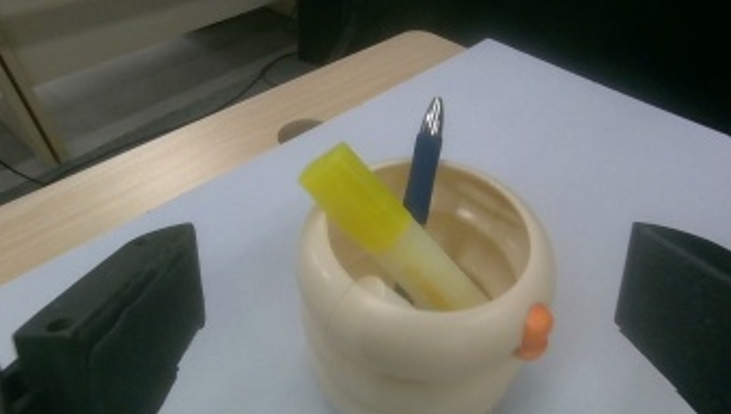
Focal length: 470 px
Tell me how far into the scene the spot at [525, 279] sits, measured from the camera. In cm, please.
About 16.4 centimeters from the camera.
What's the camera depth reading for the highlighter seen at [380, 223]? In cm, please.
That's 17.3 centimeters.
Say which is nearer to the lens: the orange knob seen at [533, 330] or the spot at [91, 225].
The closer one is the orange knob seen at [533, 330].
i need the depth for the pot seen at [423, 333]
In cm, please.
15.3 centimeters, roughly.
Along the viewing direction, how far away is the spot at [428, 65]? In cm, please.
Looks like 51.7 centimeters.
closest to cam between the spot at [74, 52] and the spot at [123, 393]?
It's the spot at [123, 393].
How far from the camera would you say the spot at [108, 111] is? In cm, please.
Roughly 155.7 centimeters from the viewpoint.
